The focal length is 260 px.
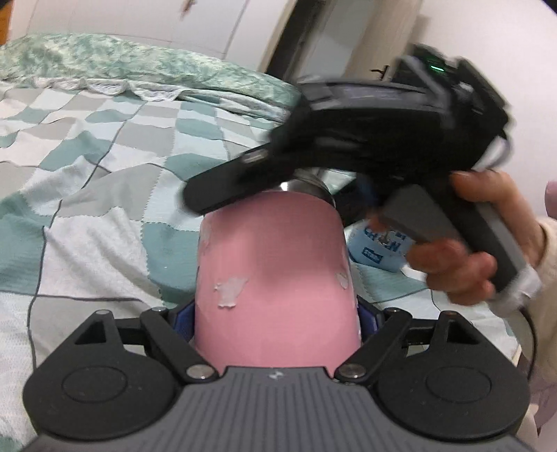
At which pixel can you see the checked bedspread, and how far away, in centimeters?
(104, 208), 19.3 centimeters

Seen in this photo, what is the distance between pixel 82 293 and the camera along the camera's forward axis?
122mm

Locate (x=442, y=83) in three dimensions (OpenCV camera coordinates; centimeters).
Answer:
(10.0, -9.0, 11.5)

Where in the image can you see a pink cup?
[275,275]

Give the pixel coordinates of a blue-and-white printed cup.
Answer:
[379,246]

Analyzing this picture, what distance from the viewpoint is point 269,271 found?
9.8 centimetres

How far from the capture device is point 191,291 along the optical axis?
0.167 m

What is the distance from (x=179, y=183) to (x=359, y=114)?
0.793 feet

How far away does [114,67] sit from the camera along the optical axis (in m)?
0.598

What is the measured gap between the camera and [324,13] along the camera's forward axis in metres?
2.465

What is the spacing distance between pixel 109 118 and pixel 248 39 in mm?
1730

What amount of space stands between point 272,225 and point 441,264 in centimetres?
9.4

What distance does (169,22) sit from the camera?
127.4cm

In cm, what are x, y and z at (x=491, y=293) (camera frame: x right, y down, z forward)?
(12.2, 3.5, 10.8)

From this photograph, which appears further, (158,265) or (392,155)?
(158,265)

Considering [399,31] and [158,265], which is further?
[399,31]

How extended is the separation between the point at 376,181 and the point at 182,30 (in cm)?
201.9

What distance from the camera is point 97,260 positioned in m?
0.146

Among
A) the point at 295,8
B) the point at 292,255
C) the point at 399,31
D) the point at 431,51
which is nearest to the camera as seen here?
the point at 292,255

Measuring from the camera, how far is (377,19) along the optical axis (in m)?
1.578
